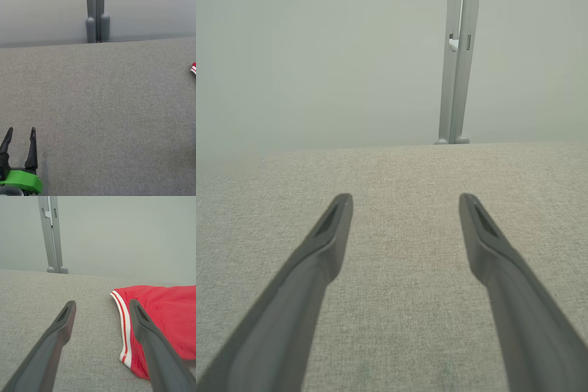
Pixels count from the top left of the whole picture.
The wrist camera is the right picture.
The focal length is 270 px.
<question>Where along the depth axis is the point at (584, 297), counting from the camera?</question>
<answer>7.6 in.</answer>
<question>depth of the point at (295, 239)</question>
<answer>Looks like 9.9 in.</answer>
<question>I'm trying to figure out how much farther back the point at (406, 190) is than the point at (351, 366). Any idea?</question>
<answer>My estimate is 5.5 in.</answer>
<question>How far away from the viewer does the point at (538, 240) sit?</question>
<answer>Close to 9.4 in.</answer>
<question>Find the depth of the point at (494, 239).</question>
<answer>Looks like 3.1 in.</answer>
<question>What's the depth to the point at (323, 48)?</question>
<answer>23.8 in.</answer>
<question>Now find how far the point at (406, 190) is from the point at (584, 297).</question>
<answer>That's roughly 7.4 in.</answer>
